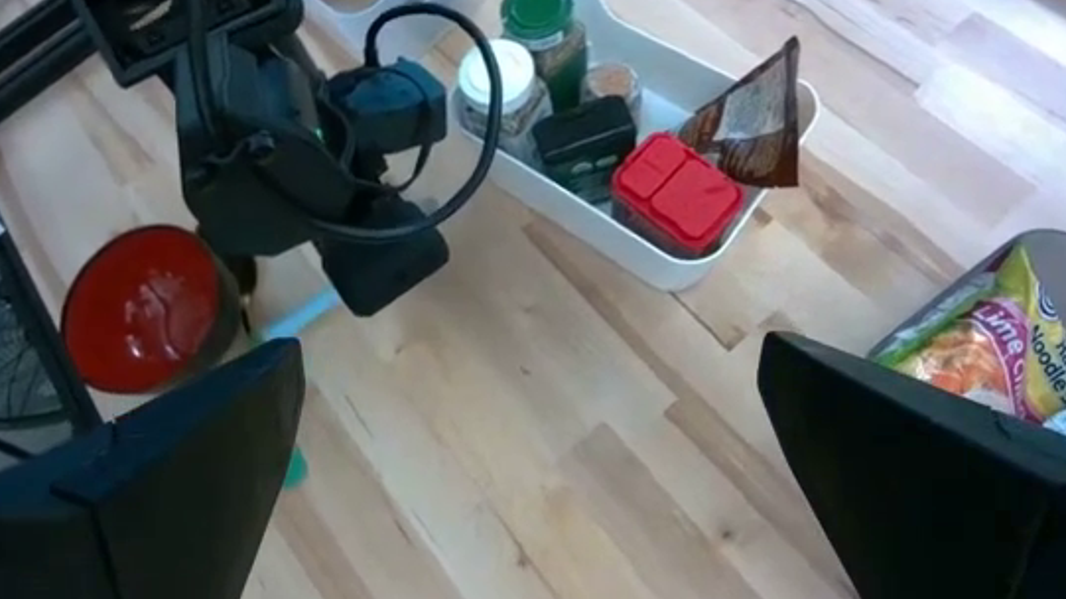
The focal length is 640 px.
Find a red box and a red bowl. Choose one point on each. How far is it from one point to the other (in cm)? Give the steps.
Red box: pixel (678, 192), depth ≈ 35.3 cm
Red bowl: pixel (146, 306), depth ≈ 44.0 cm
Gap across the image ≈ 34.7 cm
Depth gap = 44.0 - 35.3 = 8.7 cm
Distance = √(gap across the image² + depth gap²) = √(34.7² + 8.7²) = 35.8 cm
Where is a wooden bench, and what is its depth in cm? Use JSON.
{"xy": [531, 444], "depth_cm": 40.5}
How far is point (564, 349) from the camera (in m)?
0.421
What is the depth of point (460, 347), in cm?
43.4
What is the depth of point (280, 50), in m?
0.285
